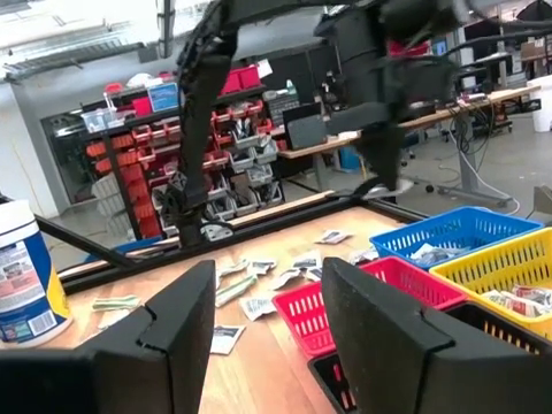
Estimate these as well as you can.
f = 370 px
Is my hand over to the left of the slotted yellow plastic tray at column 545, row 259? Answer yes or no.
Yes.
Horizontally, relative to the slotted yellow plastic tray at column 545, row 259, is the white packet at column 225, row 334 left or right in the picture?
Left.
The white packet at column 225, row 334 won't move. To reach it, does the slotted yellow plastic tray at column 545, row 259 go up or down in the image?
Down.
